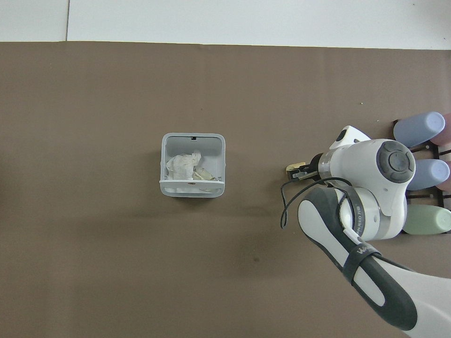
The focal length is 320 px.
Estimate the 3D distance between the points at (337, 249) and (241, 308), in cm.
41.4
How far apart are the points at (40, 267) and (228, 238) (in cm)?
49.2
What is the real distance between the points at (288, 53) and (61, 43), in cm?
65.5
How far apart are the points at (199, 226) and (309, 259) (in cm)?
30.3
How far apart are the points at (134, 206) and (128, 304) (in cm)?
25.2
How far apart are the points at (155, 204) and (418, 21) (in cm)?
93.3
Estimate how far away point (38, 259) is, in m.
0.831
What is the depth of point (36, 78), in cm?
91.8
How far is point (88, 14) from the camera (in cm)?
94.0
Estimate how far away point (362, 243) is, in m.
0.477
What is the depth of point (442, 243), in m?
0.858
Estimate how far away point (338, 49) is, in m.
0.933
